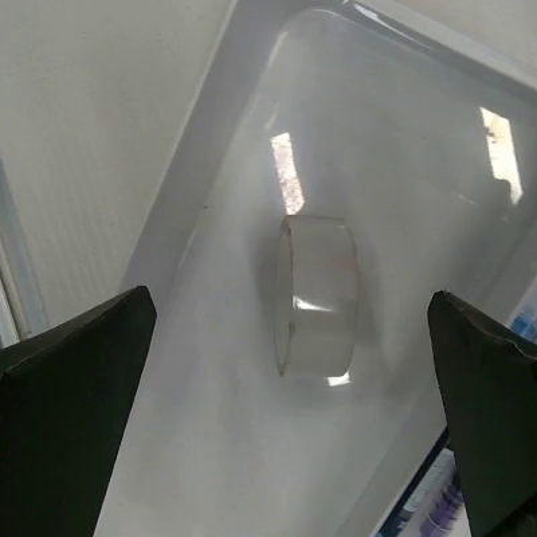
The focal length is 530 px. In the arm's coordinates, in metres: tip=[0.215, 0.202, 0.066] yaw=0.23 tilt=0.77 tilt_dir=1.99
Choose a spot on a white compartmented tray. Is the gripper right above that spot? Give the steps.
White compartmented tray: pixel (343, 105)
Going straight down, the gripper lands at: (292, 299)
Error right in the image: about 0.008 m
Error up in the image: about 0.060 m
Image right, in the arm's axes = (cos(yaw), sin(yaw)) = (cos(0.23), sin(0.23)) = (0.974, 0.228)
Image up, in the arm's axes = (-sin(yaw), cos(yaw)) = (-0.228, 0.974)
Move = error right * image right + error up * image up = 0.008 * (0.974, 0.228) + 0.060 * (-0.228, 0.974) = (-0.006, 0.060) m
New position = tip + move = (0.215, 0.202) + (-0.006, 0.060) = (0.209, 0.262) m
Length of the move = sqrt((-0.006)^2 + 0.060^2) = 0.060 m
Lined up (within 0.02 m)? 0.060 >= 0.02, so no
